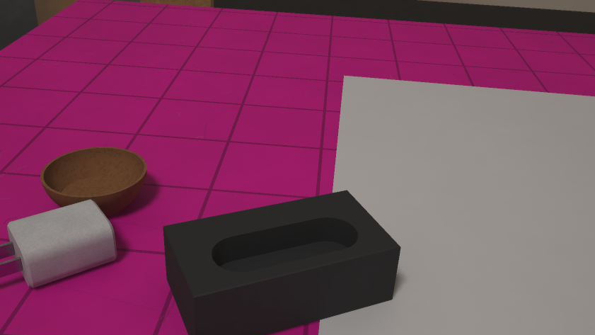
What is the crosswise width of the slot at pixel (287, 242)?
2.3 centimeters

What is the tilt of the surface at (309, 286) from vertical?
0°

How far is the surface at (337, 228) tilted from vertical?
0°

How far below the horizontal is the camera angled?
29°

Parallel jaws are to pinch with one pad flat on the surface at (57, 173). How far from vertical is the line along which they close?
67°

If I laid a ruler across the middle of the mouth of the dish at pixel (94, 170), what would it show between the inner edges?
4.9 centimeters

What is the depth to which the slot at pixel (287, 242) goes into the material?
1.3 centimeters

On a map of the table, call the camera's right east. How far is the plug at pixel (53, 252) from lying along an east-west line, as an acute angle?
36°

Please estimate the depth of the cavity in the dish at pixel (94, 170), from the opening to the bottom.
1.4 centimeters

